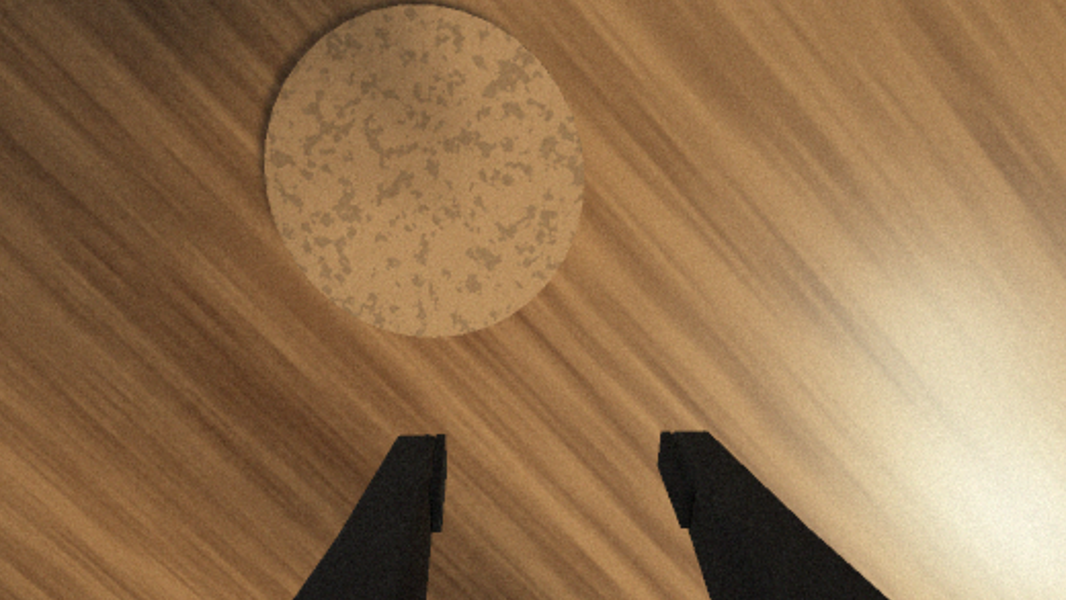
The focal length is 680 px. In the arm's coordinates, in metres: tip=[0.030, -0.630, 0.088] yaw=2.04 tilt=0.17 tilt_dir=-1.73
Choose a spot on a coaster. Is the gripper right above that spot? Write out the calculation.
Coaster: pixel (425, 170)
Spot straight below the gripper: (569, 300)
Error right in the image: about -0.040 m
Error up in the image: about 0.037 m
Image right, in the arm's axes = (cos(yaw), sin(yaw)) = (cos(2.04), sin(2.04)) = (-0.452, 0.892)
Image up, in the arm's axes = (-sin(yaw), cos(yaw)) = (-0.892, -0.452)
Move = error right * image right + error up * image up = -0.040 * (-0.452, 0.892) + 0.037 * (-0.892, -0.452) = (-0.015, -0.052) m
New position = tip + move = (0.030, -0.630) + (-0.015, -0.052) = (0.015, -0.682) m
Distance to move = sqrt((-0.015)^2 + (-0.052)^2) = 0.054 m
Lined up (within 0.02 m)? 0.054 >= 0.02, so no
